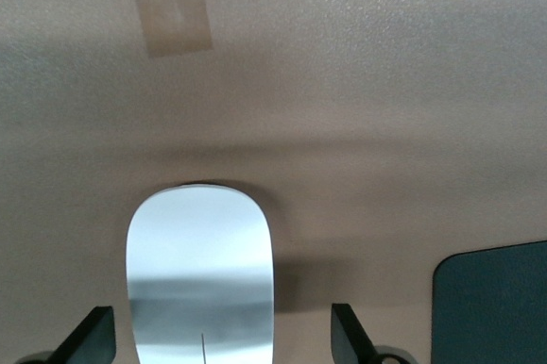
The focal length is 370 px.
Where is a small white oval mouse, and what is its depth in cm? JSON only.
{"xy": [201, 275], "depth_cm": 14.7}
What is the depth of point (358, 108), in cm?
14.2
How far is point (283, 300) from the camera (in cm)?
17.1
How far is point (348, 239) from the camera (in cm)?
16.1
